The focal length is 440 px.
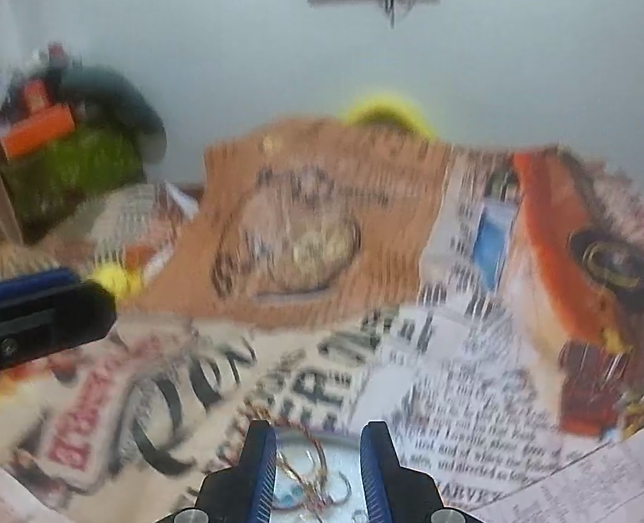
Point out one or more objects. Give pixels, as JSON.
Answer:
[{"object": "bedspread", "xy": [542, 370]}]

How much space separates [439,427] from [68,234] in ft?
3.77

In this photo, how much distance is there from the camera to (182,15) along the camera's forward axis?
140.2cm

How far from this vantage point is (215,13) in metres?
1.37

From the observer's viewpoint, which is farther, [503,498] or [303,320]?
[303,320]

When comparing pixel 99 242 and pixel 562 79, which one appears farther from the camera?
pixel 562 79

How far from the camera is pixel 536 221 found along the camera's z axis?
61.5 centimetres

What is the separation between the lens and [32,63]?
135.0cm

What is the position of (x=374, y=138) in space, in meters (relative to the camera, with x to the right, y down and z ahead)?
(0.097, -0.227, 0.796)

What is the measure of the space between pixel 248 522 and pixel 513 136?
144.0 cm

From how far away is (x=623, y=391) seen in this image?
39.3 centimetres

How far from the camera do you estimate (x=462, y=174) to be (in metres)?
0.74

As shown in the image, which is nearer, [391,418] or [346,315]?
[391,418]

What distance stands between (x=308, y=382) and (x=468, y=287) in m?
0.23

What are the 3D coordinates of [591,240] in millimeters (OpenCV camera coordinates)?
(386, -42, 558)

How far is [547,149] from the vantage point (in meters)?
0.71

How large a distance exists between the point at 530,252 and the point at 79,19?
1.92m

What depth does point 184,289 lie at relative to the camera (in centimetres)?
61.5
